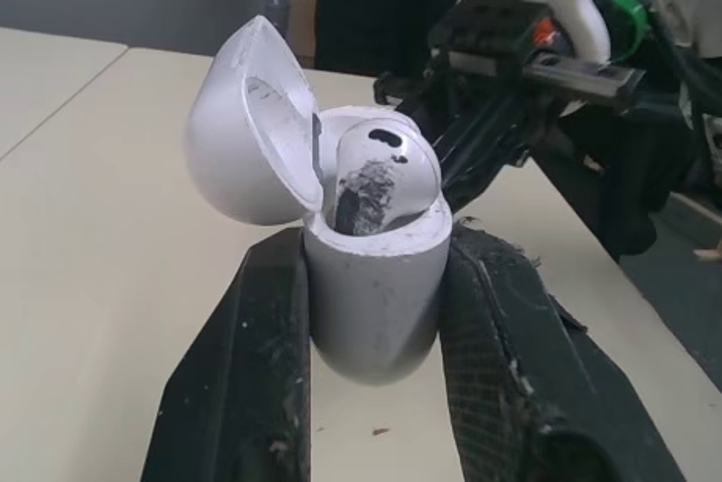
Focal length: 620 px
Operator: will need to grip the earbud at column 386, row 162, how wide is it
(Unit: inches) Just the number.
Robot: 0.6
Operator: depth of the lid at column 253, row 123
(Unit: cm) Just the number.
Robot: 8.0
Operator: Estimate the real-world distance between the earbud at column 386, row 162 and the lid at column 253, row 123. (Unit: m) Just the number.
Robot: 0.019
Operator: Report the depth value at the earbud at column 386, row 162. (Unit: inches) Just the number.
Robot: 3.3
